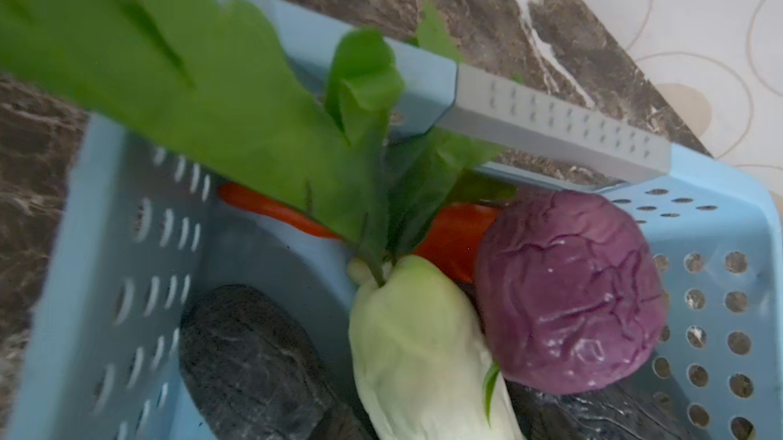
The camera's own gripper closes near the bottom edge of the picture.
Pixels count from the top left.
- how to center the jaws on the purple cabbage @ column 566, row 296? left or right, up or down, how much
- Right by 3.4 cm, up by 2.5 cm.
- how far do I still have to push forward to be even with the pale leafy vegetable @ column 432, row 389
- About 1.1 cm.
